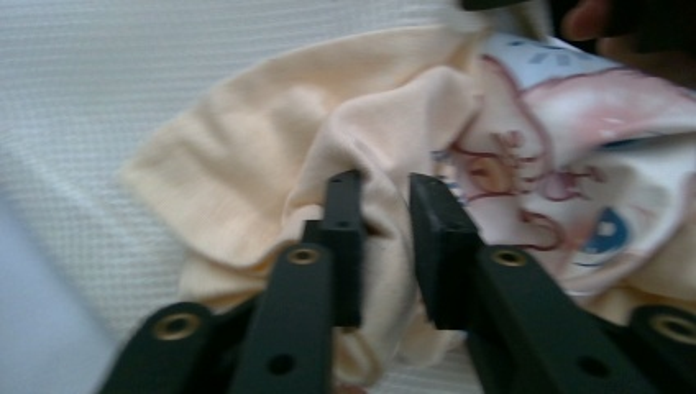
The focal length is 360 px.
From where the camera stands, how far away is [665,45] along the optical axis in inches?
5.57

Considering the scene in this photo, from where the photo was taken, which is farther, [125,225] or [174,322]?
[125,225]

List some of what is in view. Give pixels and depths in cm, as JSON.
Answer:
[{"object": "cream garment", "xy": [248, 173], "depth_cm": 15.0}]

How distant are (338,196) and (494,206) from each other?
0.233 ft

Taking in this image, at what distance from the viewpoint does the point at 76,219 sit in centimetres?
15.7

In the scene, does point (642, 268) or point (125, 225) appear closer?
point (642, 268)

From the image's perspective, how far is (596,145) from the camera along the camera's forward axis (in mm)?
116

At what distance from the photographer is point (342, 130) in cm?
11.9

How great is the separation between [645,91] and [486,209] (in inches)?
2.47

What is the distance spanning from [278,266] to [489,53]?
135 mm

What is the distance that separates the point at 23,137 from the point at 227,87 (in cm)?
11.1

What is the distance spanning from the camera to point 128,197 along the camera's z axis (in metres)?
0.17

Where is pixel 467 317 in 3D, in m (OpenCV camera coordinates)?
(0.026, 0.027, 0.079)

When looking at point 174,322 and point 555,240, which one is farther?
point 555,240

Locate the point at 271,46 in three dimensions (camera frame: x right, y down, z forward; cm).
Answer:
(-5.3, -10.4, 24.6)

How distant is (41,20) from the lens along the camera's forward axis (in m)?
0.23

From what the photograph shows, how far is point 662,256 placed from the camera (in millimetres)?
99

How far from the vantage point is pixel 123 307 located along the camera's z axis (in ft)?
0.46
